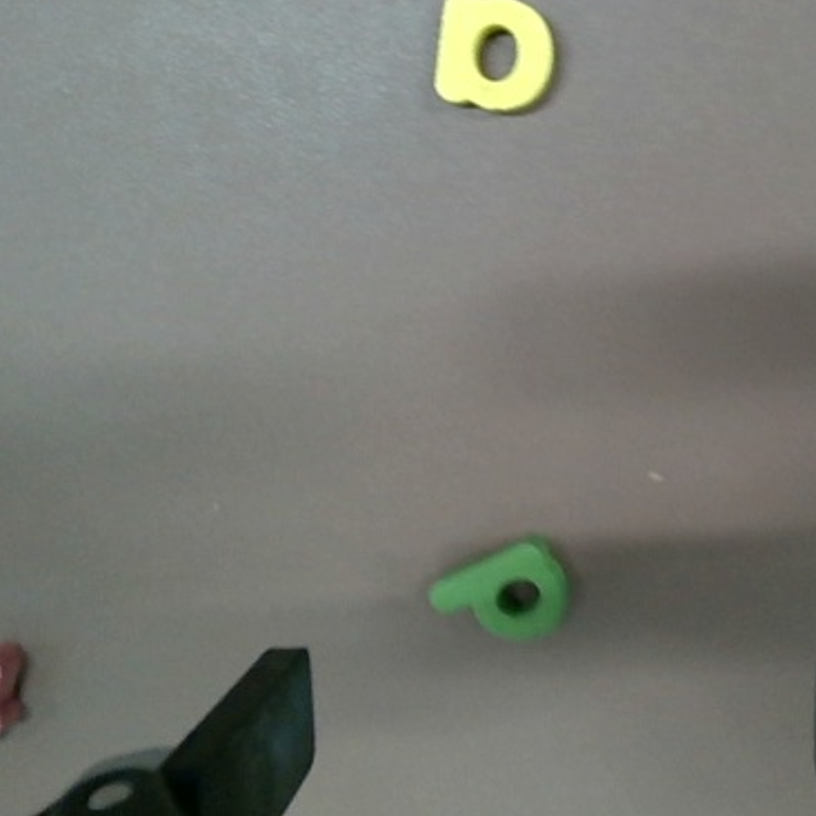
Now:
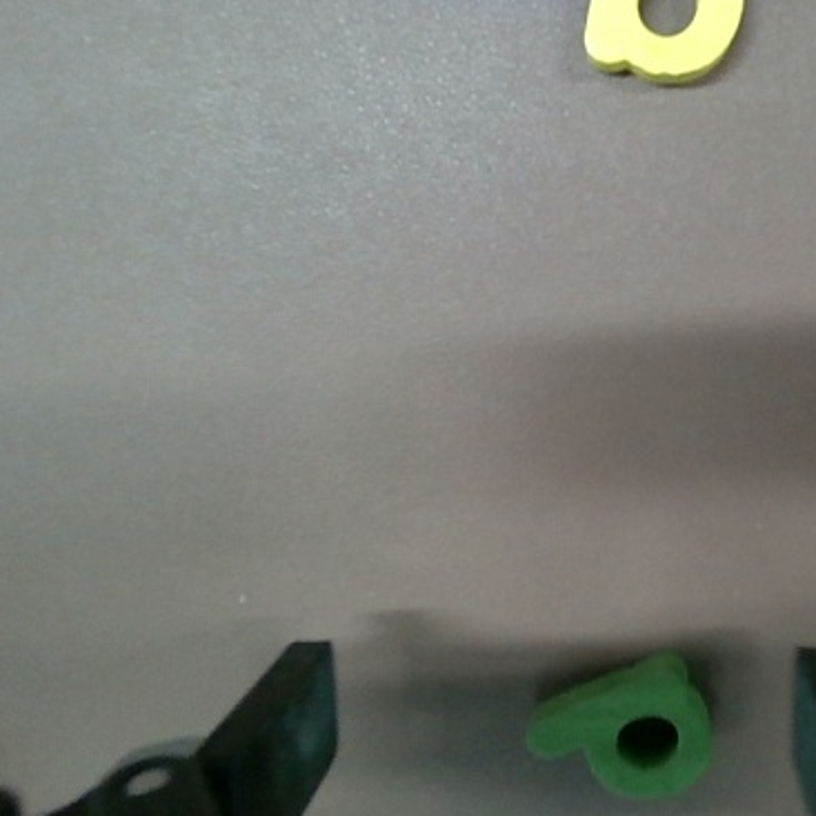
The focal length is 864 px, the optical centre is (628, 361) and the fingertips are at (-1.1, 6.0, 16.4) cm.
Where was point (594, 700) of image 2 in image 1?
[478, 568]
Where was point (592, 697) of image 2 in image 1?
[477, 566]
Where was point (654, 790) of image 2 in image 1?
[526, 633]
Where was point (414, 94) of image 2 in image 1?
[316, 125]
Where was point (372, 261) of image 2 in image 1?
[294, 251]
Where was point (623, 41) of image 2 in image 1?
[465, 85]
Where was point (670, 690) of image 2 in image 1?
[532, 559]
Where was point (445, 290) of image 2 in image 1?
[350, 271]
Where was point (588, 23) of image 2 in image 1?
[437, 72]
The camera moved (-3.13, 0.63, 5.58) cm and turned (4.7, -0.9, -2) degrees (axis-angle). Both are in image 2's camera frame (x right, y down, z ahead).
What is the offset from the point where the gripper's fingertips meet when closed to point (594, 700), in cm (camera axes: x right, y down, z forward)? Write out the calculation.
Match in image 1: (478, 568)
Lens distortion: small
Without the rotation = (478, 568) rotated by (-4.7, 0.9, 2) degrees = (480, 639)
Disparity in x = 480 - 594 = -114 px
Pixels from centre = 480 - 628 = -148 px
Depth = (focal length * move right - pixels from centre * move ahead) / disparity = (864 * (-3.13) - (-148) * 5.58) / (-114) = (-2704.32 - (-825.84)) / (-114) = -1878.48 / (-114) = 16.5 cm
Right of the camera = (x - centre x) * depth / focal length = (594 - 628) * 16.5 / 864 = -0.6 cm
Down from the camera = (y - centre y) * depth / focal length = (700 - 361) * 16.5 / 864 = 6.5 cm
Offset = (right, down, depth) - fingertips = (-0.6, 6.5, 16.5) - (-1.1, 6.0, 16.4) = (0.5, 0.5, 0.1) cm
Between the fingers? yes
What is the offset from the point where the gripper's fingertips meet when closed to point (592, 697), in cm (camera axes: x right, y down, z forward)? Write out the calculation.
Match in image 1: (477, 566)
Lens distortion: small
Without the rotation = (477, 566) rotated by (-4.7, 0.9, 2) degrees = (479, 637)
Disparity in x = 479 - 592 = -113 px
Pixels from centre = 479 - 628 = -149 px
Depth = (focal length * move right - pixels from centre * move ahead) / disparity = (864 * (-3.13) - (-149) * 5.58) / (-113) = (-2704.32 - (-831.42)) / (-113) = -1872.9 / (-113) = 16.6 cm
Right of the camera = (x - centre x) * depth / focal length = (592 - 628) * 16.6 / 864 = -0.7 cm
Down from the camera = (y - centre y) * depth / focal length = (697 - 361) * 16.6 / 864 = 6.5 cm
Offset = (right, down, depth) - fingertips = (-0.7, 6.5, 16.6) - (-1.1, 6.0, 16.4) = (0.4, 0.5, 0.2) cm
Between the fingers? yes
